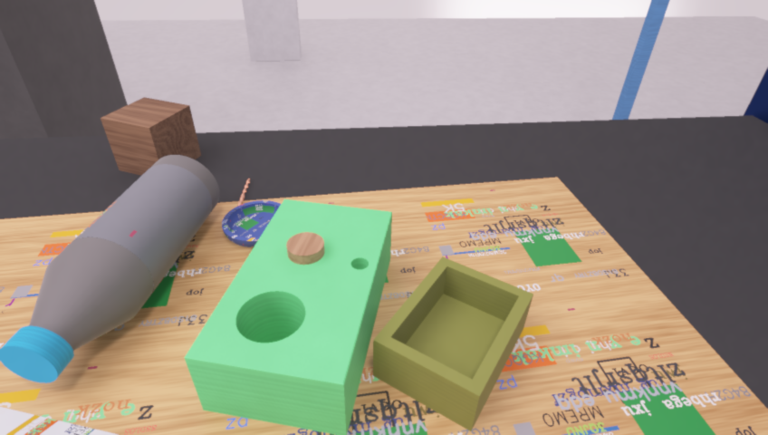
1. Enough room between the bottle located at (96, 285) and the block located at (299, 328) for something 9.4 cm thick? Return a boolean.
False
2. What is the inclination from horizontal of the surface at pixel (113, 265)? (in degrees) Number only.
41
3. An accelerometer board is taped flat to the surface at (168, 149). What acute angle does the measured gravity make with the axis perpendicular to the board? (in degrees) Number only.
90
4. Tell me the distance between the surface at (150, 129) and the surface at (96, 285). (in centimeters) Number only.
19.2
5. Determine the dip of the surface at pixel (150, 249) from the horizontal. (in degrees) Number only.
63
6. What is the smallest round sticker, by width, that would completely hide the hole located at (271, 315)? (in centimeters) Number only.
3.6
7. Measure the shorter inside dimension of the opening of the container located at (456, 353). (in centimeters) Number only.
4.8
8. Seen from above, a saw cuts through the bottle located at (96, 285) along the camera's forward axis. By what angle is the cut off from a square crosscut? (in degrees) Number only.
83
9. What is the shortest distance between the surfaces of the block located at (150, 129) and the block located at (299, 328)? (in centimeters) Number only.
16.3
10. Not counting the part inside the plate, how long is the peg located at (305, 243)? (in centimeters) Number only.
0.7
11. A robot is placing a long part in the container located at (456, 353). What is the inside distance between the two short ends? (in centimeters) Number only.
6.9
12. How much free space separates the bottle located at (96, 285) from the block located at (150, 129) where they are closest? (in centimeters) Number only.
5.1
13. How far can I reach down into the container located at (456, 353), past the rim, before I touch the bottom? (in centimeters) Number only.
2.5
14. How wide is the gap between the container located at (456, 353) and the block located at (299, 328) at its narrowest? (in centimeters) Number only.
0.7
